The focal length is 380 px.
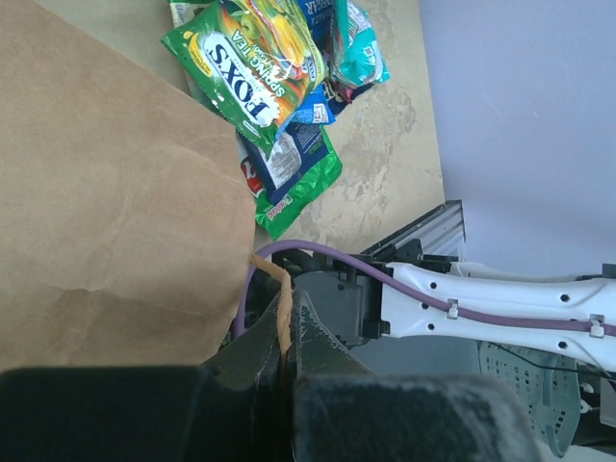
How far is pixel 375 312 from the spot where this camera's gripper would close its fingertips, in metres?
0.186

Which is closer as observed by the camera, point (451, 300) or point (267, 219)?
point (451, 300)

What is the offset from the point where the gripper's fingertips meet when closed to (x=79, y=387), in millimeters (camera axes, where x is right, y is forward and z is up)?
(-12, -116, 12)

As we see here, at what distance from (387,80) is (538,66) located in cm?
27.1

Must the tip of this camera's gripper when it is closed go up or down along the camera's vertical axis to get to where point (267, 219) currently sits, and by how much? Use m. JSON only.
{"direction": "up", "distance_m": 0.041}

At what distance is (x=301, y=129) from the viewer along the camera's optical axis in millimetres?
479

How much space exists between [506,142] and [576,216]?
18.6cm

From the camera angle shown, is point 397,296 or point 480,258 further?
point 480,258

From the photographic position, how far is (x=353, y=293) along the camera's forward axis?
0.259 m

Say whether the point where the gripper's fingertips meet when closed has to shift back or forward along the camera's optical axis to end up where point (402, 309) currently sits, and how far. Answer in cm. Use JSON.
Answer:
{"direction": "forward", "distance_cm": 16.3}

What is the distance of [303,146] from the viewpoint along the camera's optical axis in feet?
1.560

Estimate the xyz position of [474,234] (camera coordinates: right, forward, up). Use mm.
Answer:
(366, 841, 0)

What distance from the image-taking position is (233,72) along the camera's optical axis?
358 mm

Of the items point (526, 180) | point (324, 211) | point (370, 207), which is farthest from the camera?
point (526, 180)

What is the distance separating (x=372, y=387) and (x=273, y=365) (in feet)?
0.160

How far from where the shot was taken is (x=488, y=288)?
11.41 inches

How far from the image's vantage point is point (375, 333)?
30.9 cm

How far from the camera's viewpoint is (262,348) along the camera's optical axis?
8.7 cm

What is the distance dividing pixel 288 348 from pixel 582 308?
26.6cm

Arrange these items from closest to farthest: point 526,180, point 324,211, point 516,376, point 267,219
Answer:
point 267,219 < point 324,211 < point 526,180 < point 516,376

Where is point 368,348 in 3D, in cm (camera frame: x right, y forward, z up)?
(9.1, 61.7, -18.9)

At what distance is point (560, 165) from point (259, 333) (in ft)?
2.501

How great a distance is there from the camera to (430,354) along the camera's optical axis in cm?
76.8

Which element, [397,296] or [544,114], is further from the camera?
[544,114]

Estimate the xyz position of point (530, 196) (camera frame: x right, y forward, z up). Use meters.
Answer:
(0.431, 0.733, 0.074)

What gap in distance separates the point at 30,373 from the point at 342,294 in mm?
227

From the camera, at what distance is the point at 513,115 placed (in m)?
0.705
